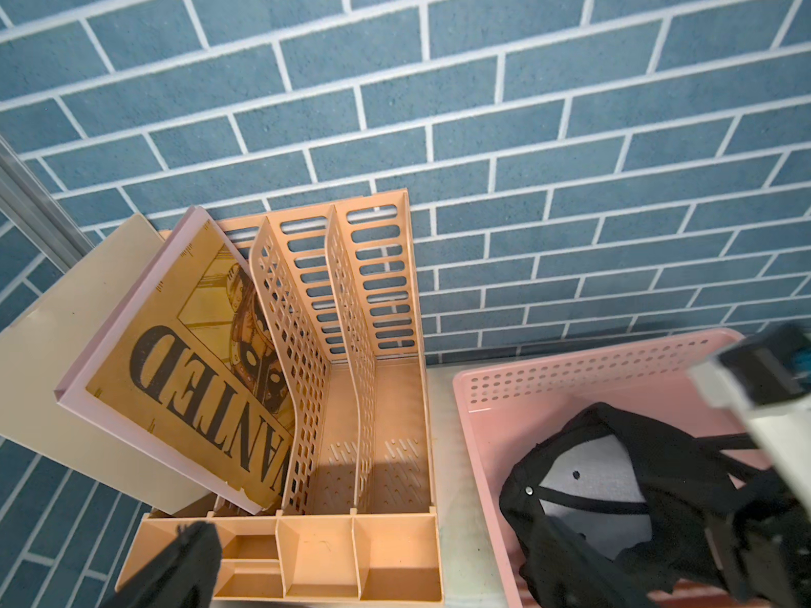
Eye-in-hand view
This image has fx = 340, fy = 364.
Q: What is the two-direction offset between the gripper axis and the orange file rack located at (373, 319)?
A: left: 0.2 centimeters / down: 13.1 centimeters
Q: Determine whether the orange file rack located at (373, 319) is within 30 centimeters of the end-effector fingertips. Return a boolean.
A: false
